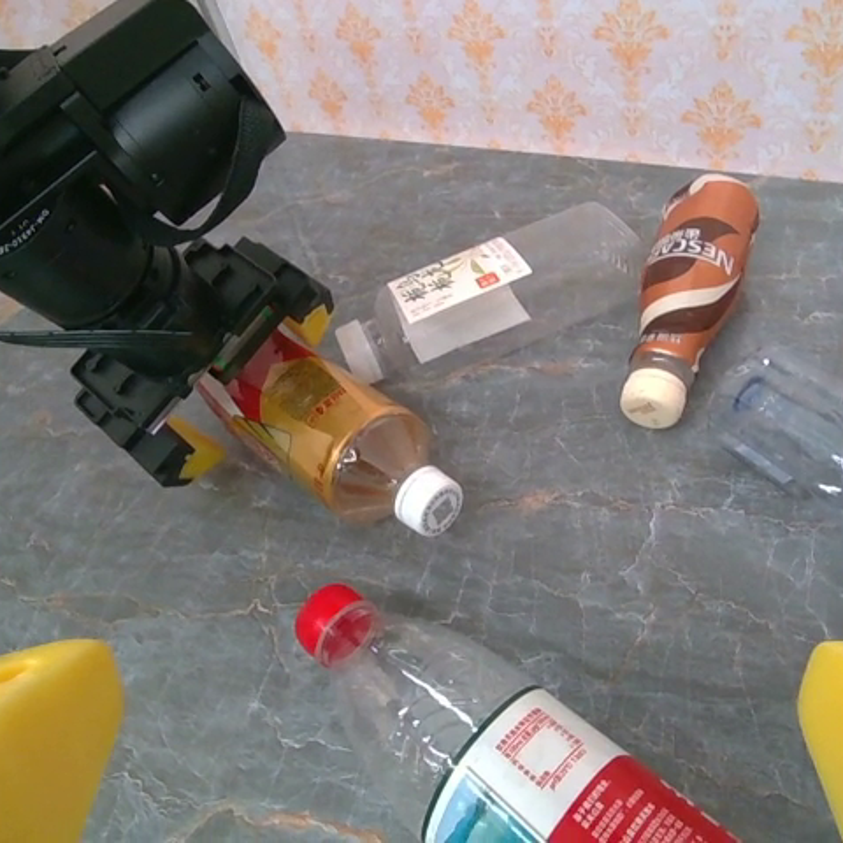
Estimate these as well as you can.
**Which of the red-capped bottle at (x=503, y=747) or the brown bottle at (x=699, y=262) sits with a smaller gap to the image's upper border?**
The brown bottle

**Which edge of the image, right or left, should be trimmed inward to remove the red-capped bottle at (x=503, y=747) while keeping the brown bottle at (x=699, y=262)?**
Left

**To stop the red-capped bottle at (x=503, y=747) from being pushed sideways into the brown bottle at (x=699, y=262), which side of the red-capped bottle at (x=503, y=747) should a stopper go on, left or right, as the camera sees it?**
Right

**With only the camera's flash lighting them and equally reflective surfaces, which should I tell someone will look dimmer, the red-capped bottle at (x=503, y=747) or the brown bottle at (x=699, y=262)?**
The brown bottle

